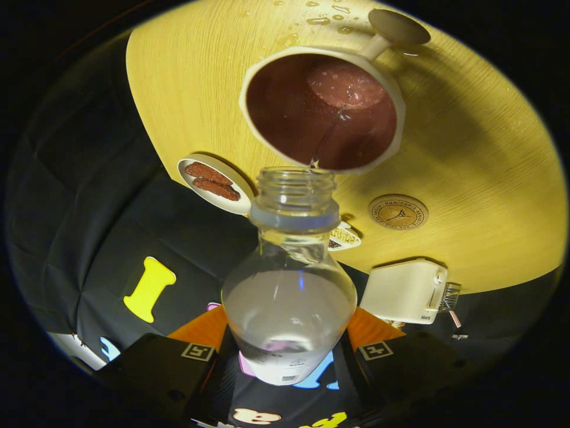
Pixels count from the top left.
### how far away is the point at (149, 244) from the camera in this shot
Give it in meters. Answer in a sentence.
Seen from the camera, the point at (149, 244) lies at a depth of 0.619 m.

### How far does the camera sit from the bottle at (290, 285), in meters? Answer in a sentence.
The camera is separated from the bottle at (290, 285) by 0.078 m.

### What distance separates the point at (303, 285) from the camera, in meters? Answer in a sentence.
The distance between the camera and the point at (303, 285) comes out to 0.078 m.

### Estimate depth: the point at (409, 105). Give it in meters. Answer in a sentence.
The distance between the camera and the point at (409, 105) comes out to 0.117 m.

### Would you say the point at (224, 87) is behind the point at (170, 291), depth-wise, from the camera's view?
no

